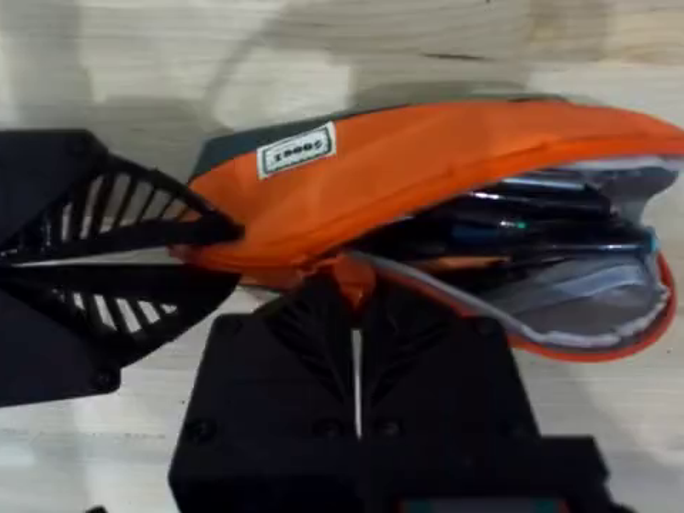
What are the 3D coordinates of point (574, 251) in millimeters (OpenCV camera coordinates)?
(109, -2, 242)

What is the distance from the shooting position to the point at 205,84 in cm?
26.4

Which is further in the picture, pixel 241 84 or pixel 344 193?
pixel 241 84

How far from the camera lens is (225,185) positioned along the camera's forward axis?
232 mm

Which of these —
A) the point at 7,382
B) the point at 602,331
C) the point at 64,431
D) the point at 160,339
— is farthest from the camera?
the point at 64,431

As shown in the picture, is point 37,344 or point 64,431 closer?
point 37,344

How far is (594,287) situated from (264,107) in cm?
18.3

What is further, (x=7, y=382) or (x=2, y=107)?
(x=2, y=107)

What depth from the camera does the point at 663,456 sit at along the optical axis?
12.85 inches

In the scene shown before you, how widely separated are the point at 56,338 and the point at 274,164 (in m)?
0.108

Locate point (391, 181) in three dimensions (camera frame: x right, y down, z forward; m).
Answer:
(0.018, -0.028, 0.193)

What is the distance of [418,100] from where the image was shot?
0.868 feet

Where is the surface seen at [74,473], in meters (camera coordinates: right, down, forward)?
(-0.169, 0.138, 0.336)

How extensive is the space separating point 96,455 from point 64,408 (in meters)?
0.037

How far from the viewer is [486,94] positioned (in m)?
0.263

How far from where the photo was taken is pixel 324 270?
19.7 cm

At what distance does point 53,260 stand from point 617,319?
21.9 centimetres

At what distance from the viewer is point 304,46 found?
25.8 centimetres

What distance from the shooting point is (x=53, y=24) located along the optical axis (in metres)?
0.257

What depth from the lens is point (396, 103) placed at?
266 mm

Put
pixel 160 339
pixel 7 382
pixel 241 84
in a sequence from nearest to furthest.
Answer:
pixel 7 382 < pixel 160 339 < pixel 241 84

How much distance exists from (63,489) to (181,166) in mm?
227
